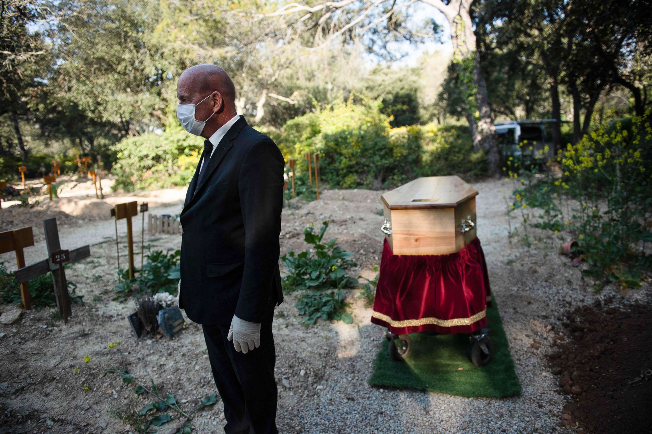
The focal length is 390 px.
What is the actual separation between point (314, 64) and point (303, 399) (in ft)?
38.0

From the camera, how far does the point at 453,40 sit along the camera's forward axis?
1247cm

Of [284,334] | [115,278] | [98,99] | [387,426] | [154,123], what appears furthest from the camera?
[154,123]

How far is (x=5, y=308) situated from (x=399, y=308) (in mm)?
3352

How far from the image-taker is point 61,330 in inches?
131

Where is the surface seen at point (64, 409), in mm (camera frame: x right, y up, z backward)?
(-1642, -1210, -2463)

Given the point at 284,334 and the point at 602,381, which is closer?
the point at 602,381

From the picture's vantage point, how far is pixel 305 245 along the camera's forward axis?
18.5 ft

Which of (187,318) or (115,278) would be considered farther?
(115,278)

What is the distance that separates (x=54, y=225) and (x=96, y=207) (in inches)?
299

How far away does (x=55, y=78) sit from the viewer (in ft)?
39.0

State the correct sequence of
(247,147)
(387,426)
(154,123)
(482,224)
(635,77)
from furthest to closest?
(154,123)
(635,77)
(482,224)
(387,426)
(247,147)

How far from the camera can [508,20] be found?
13961 mm

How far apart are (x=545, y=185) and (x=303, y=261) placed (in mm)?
6065

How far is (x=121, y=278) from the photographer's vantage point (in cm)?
463

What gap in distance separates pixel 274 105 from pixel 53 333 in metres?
23.2

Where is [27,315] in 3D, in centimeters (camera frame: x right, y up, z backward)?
(-255, -84, -335)

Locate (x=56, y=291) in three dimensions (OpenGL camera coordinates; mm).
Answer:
(-2363, -656, -3441)

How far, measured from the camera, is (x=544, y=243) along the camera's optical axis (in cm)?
517

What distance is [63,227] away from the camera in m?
8.55

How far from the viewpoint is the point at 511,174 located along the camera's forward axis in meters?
6.24

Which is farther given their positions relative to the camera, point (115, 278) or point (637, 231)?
point (115, 278)

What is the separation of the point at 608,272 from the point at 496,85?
17.6 meters
